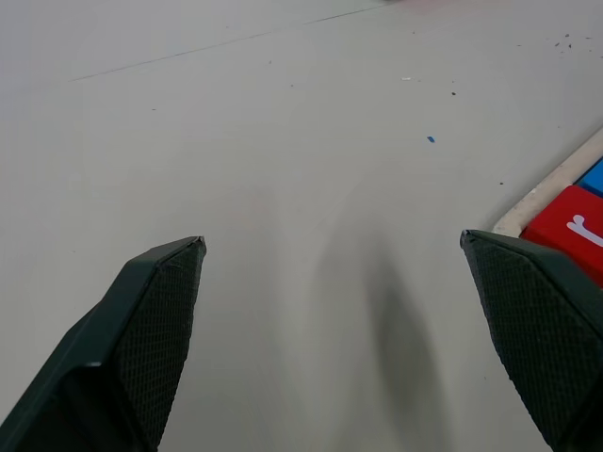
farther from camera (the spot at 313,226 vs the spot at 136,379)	The spot at 313,226
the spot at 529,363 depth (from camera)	72 mm
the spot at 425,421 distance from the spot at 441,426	5 mm
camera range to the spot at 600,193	142 mm
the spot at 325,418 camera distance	113 mm
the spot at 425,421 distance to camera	110 mm
